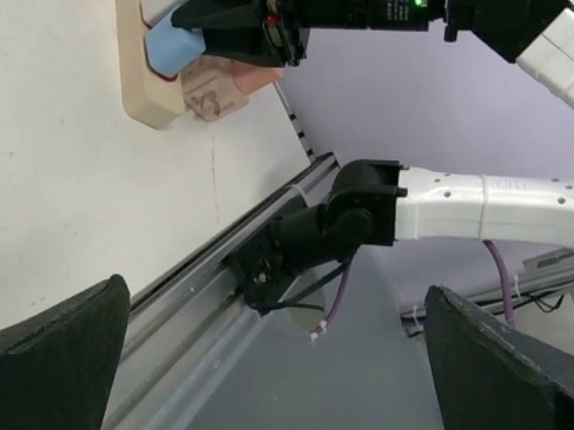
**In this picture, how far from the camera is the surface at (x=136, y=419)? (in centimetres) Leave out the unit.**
36.4

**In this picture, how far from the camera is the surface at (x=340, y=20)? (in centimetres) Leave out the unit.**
42.4

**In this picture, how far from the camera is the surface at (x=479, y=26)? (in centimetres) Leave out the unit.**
40.5

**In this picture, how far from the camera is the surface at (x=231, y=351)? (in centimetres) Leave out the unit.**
47.5

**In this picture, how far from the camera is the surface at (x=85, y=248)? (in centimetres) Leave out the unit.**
38.1

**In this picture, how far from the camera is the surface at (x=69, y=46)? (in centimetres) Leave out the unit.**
44.0

